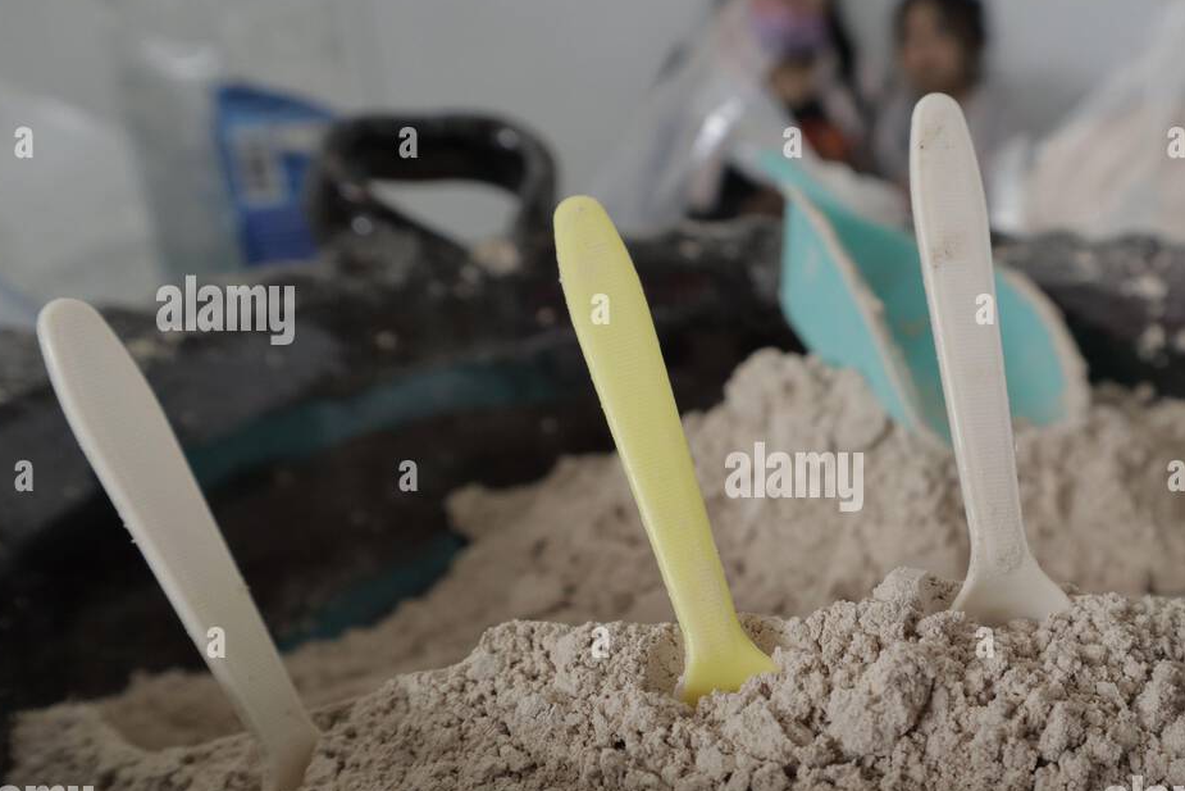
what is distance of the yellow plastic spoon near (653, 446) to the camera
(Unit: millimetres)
280 mm
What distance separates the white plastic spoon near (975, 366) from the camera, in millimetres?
289 mm
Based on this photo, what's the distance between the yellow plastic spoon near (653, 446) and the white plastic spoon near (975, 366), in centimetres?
6 cm
